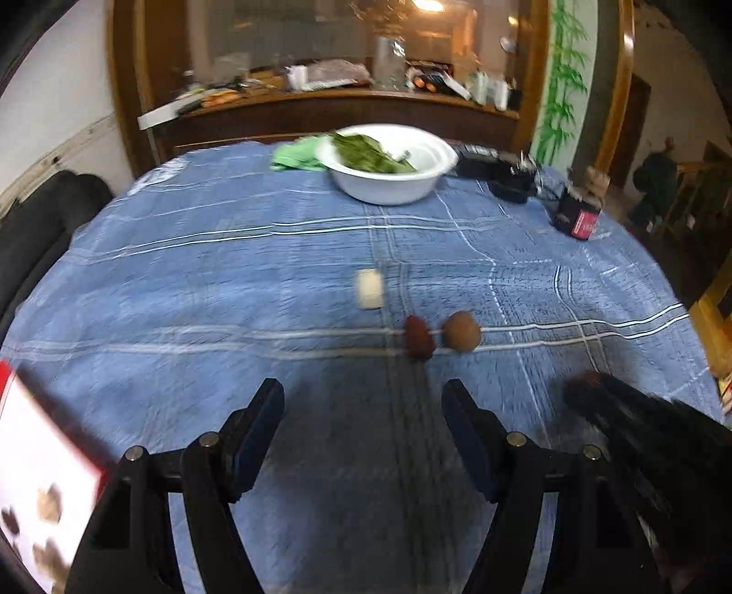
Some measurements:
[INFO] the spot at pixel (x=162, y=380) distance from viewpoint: 14.5 cm
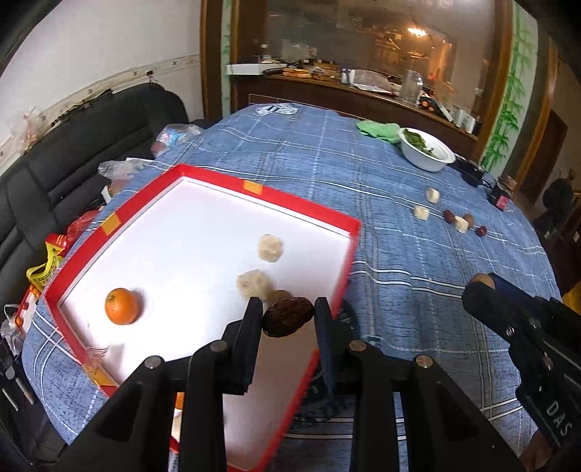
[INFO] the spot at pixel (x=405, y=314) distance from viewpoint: 18.7 cm
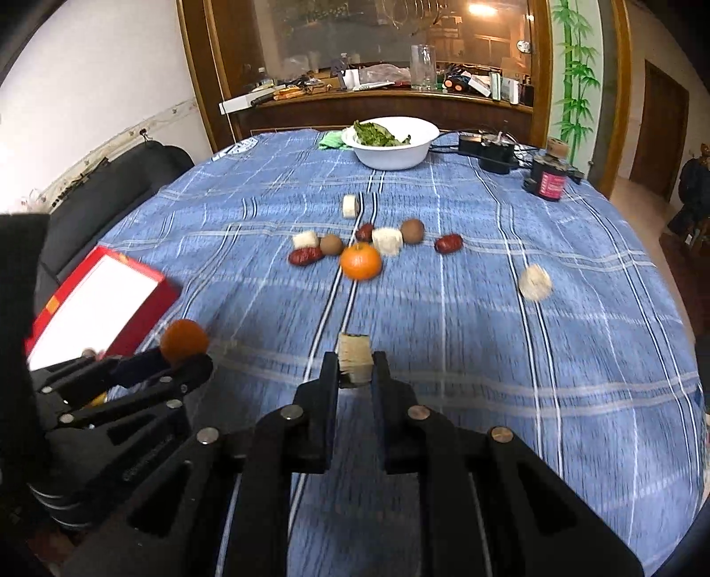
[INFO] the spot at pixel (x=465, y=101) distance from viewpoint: 54.3 cm
